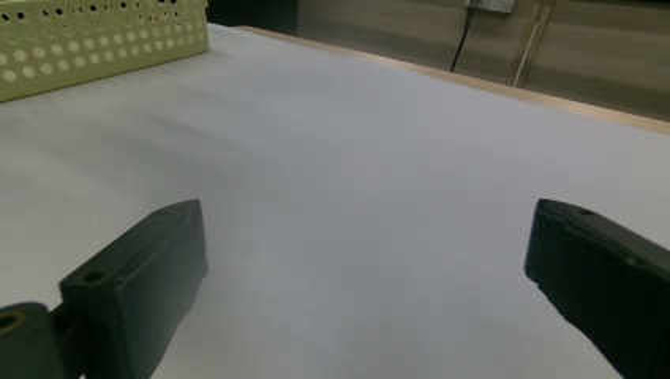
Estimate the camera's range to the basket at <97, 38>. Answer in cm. 36.1 cm
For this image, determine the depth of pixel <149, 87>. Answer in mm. 369 mm
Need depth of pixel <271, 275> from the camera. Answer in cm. 17.7 cm
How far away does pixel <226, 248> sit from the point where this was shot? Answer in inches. 7.5 in
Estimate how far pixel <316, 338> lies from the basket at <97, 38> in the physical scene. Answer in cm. 39.2 cm
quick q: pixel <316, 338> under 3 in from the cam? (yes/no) no
